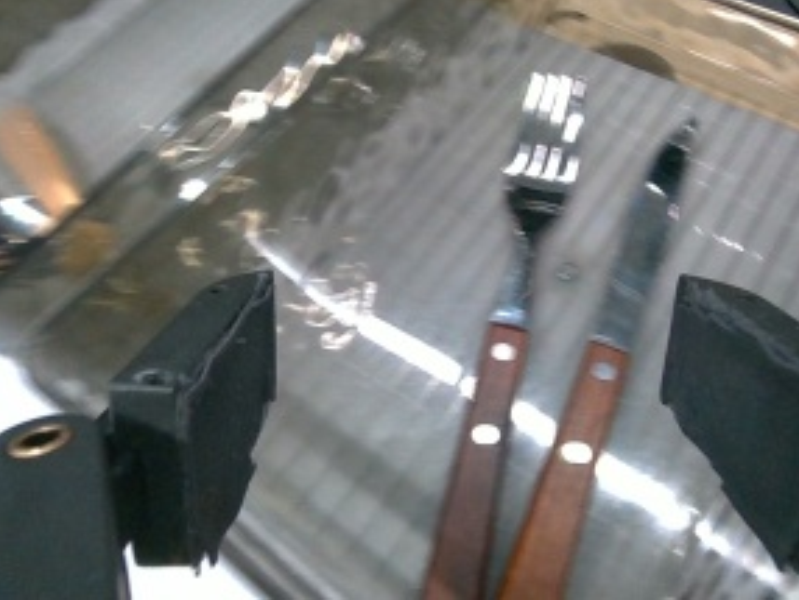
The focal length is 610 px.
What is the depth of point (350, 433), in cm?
19.3
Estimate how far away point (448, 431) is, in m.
0.192
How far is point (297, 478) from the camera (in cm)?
18.7
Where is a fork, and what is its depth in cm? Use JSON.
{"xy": [540, 174], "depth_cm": 23.8}
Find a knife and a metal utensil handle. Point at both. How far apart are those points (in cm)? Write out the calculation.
Knife: pixel (548, 537), depth ≈ 17.0 cm
Metal utensil handle: pixel (456, 565), depth ≈ 16.8 cm
Difference across the image ≈ 2.7 cm
Depth difference = 17.0 − 16.8 = 0.2 cm
Total distance = √(difference across the image² + depth difference²) = √(2.7² + 0.2²) = 2.7 cm
